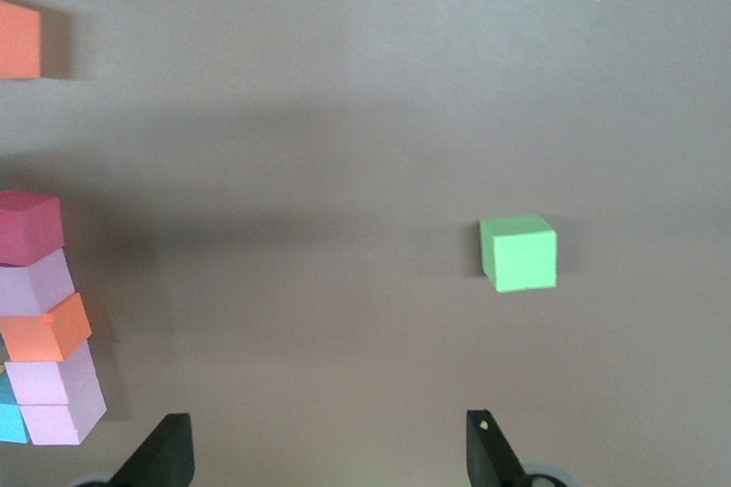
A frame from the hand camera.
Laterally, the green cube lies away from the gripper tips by 0.17 m to the right.
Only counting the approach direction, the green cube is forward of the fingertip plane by 0.29 m.
